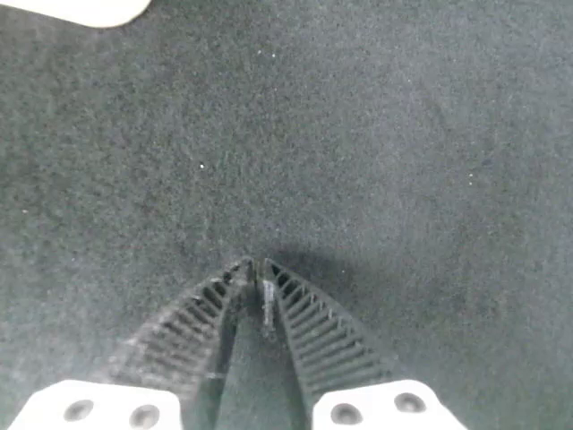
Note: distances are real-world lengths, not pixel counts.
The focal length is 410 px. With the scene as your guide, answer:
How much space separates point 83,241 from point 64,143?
0.030 metres

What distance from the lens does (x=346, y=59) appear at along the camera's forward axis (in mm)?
137

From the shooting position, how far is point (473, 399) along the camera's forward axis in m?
0.140

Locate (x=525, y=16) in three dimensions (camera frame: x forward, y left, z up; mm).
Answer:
(147, -88, 69)

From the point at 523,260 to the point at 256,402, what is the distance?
0.104 m

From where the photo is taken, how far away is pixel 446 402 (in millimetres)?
139

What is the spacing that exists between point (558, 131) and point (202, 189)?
0.128m

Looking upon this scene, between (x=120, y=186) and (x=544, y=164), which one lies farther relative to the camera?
(x=544, y=164)

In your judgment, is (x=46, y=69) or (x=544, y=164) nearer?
(x=46, y=69)

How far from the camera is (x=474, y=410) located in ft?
0.460

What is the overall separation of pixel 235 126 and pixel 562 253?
0.123 metres

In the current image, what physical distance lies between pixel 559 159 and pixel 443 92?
0.163 ft

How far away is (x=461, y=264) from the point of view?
140 mm

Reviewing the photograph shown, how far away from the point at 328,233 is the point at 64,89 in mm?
94

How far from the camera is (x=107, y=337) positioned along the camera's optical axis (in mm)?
124

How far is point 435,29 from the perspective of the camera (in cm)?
14.2

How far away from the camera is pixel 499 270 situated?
0.142 meters

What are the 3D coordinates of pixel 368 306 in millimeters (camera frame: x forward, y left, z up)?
(136, -29, -33)

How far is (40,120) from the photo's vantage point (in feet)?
0.402

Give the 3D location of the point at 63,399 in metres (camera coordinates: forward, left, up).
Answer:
(0.076, 0.041, -0.036)
